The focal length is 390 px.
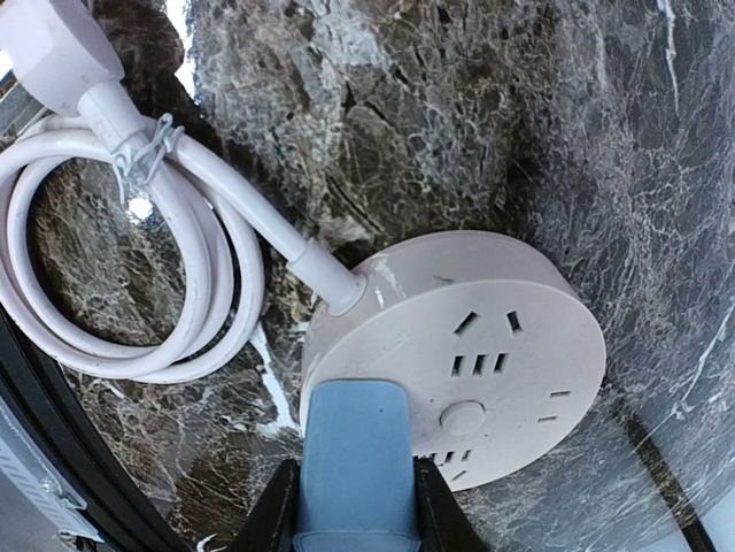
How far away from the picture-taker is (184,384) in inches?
5.52

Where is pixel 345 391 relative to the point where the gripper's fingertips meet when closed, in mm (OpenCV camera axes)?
(-3, -23, 4)

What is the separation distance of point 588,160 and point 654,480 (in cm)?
30.8

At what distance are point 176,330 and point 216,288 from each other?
2.0cm

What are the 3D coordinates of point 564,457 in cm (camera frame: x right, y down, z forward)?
(11.9, 10.3, 18.9)

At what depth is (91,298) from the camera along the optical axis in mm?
118

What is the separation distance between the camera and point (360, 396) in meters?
0.10

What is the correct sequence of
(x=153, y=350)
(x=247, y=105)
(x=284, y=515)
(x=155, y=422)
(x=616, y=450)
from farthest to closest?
(x=616, y=450) → (x=155, y=422) → (x=153, y=350) → (x=247, y=105) → (x=284, y=515)

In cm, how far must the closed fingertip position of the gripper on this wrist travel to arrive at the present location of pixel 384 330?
4.0

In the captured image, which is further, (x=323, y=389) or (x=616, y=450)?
(x=616, y=450)

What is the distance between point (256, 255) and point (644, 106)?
132mm

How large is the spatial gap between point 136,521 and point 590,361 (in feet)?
0.93

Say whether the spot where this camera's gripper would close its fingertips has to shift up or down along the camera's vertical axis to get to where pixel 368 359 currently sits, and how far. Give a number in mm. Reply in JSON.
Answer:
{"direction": "up", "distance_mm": 31}

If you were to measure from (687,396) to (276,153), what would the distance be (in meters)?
0.26

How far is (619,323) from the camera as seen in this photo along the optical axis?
14.0 centimetres

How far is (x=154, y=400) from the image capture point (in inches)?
5.68

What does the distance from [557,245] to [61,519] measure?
0.37 meters

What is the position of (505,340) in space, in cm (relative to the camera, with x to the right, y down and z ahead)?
(3.9, 1.7, 9.8)

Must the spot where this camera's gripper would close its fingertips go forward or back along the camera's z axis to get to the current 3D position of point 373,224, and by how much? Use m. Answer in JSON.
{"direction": "forward", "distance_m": 0.019}

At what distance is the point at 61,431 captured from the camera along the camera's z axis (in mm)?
156

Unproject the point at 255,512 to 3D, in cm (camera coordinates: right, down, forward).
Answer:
(-2.0, 4.7, 6.7)

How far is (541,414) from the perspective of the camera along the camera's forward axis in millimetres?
117

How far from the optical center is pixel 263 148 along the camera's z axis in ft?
0.33

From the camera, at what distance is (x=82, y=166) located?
0.10 m

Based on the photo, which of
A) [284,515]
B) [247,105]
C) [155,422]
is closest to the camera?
[284,515]

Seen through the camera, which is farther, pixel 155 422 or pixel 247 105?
pixel 155 422

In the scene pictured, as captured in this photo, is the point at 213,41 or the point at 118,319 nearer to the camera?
the point at 213,41
